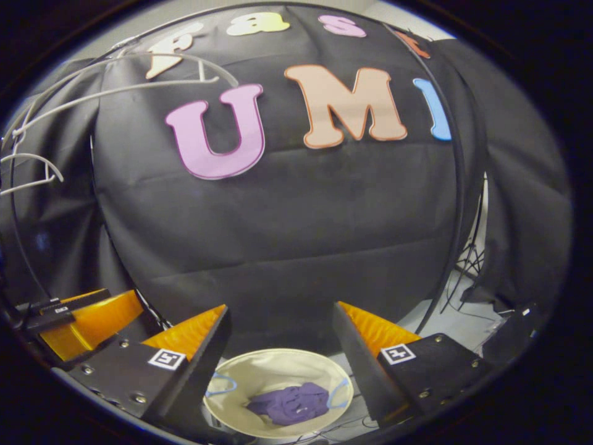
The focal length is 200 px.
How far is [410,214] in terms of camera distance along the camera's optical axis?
1.916ft

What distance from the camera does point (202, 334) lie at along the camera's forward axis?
91 millimetres

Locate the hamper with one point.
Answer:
[259, 371]

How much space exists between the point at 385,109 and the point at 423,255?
23.61 inches

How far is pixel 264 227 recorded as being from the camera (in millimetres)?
547

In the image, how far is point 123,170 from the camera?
16.61 inches

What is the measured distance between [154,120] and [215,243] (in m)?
0.499

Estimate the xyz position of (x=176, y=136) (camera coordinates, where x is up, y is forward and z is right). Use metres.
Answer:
(0.292, 0.448, -0.341)

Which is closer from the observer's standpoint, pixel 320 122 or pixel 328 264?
pixel 320 122

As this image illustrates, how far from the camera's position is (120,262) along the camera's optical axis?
0.439 m

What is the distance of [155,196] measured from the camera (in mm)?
443

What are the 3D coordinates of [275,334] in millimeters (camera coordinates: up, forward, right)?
(-487, 647, -70)

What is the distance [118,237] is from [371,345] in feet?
2.149

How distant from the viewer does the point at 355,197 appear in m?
0.553

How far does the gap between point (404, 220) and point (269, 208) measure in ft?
1.447

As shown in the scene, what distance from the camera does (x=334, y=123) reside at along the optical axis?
0.473 meters

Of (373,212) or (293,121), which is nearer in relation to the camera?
(293,121)
